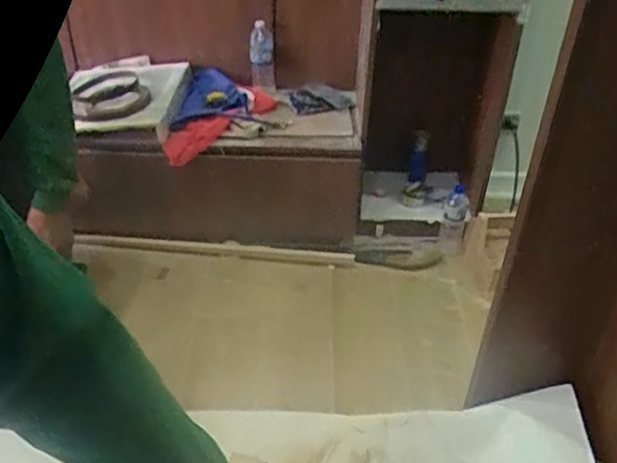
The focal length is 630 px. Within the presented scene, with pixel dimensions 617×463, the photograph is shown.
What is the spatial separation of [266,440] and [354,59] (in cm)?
133.5

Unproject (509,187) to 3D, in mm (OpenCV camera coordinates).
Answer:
(649, -142, 2035)

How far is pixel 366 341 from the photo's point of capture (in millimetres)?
1802

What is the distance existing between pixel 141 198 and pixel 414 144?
0.882m

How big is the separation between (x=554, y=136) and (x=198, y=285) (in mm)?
1517

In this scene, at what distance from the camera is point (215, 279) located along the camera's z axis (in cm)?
180.0

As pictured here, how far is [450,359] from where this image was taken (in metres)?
1.625

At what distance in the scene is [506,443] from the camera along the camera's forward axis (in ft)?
1.795

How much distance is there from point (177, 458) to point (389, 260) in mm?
1519

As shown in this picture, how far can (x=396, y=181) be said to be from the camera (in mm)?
1990

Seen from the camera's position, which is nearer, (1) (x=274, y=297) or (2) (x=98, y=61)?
(1) (x=274, y=297)

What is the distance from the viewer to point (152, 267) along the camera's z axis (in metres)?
1.921

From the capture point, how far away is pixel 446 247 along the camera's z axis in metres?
1.925

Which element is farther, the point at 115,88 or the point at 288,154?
the point at 115,88

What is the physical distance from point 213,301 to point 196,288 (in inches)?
3.01

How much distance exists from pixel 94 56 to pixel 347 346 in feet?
3.908

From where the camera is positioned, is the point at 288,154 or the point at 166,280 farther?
the point at 166,280

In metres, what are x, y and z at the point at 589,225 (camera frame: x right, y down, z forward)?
(0.220, -0.005, 0.492)

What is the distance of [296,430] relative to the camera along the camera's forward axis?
59.5 cm

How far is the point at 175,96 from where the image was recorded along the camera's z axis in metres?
1.809

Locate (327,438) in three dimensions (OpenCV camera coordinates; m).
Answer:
(0.018, 0.193, 0.587)
